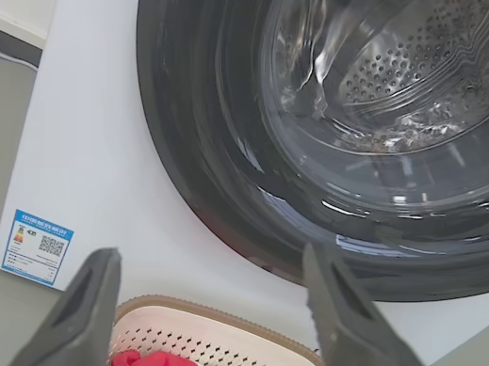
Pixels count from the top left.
Hey, quick question: would the blue-bordered paper label at 38,242 be too wide for the gripper if the fingers open to 10 cm?
Answer: No.
Which horizontal direction must the blue-bordered paper label at 38,242 itself travel to be centred in the picture?
Answer: Right.
